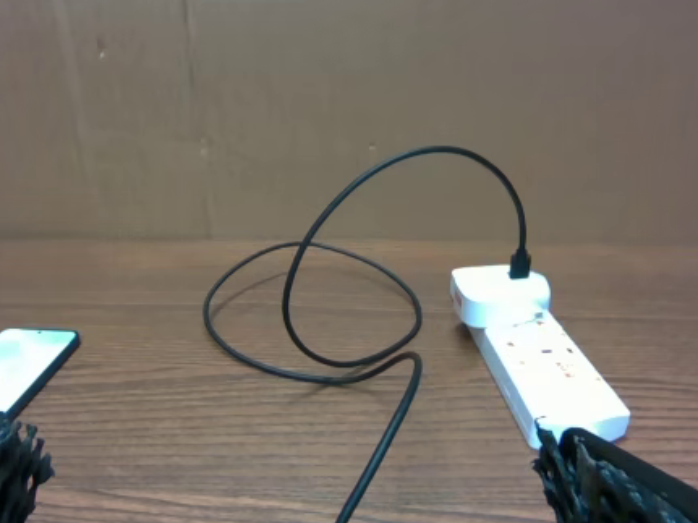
Does the phone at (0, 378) lie on the left-hand or right-hand side of the gripper? Left
How far forward of the tool tip is the phone, along the tool axis? 25.0 centimetres
